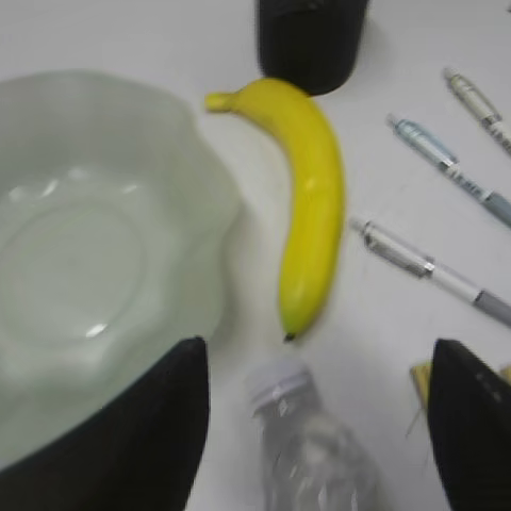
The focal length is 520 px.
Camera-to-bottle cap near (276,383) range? 0.27 metres.
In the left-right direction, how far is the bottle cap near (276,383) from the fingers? 0.02 metres left.
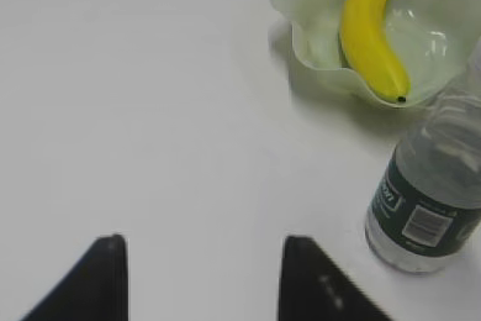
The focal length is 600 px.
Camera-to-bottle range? 0.33 metres.
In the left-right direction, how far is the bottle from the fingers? 0.13 metres right.
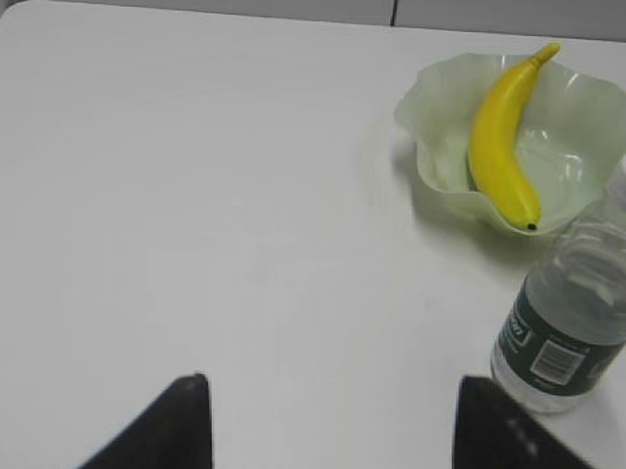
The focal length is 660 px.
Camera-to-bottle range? 0.33 metres.
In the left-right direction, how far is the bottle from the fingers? 0.13 metres right.
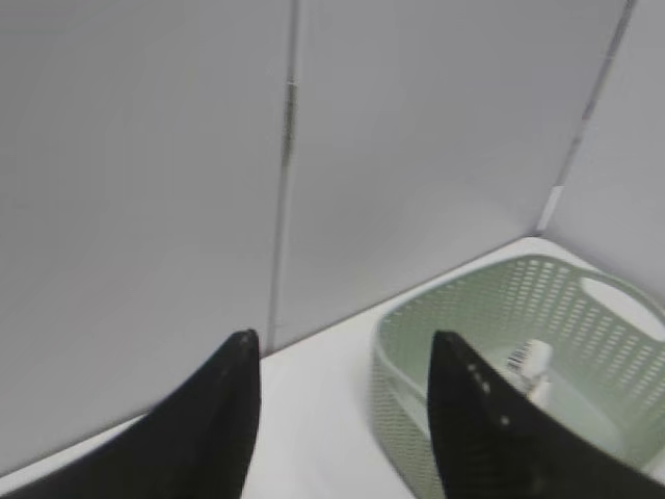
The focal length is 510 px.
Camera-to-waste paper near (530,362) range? 0.41 metres.
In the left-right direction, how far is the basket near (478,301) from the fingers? 0.11 metres right.
